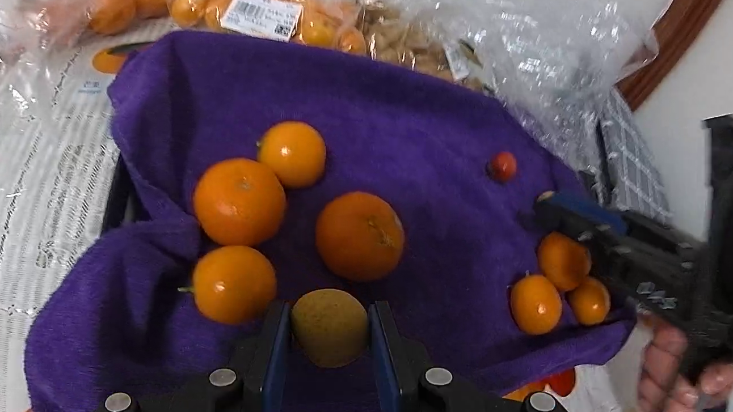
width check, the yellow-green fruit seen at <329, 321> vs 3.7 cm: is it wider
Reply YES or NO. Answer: NO.
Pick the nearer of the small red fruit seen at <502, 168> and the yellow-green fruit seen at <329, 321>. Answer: yellow-green fruit
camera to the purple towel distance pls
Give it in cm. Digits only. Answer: 23.9
